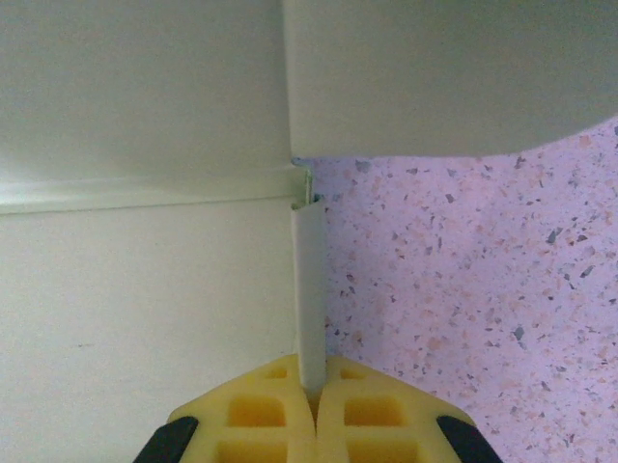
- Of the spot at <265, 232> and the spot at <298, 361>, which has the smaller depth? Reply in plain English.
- Looking at the spot at <265, 232> and the spot at <298, 361>, what sits nearer the lens is the spot at <298, 361>.
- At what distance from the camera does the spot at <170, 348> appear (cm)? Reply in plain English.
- The distance between the camera and the spot at <170, 348> comes out to 11.3 centimeters.
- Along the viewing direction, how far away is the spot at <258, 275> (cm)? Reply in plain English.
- The distance between the camera and the spot at <258, 275> comes out to 11.0 centimeters.
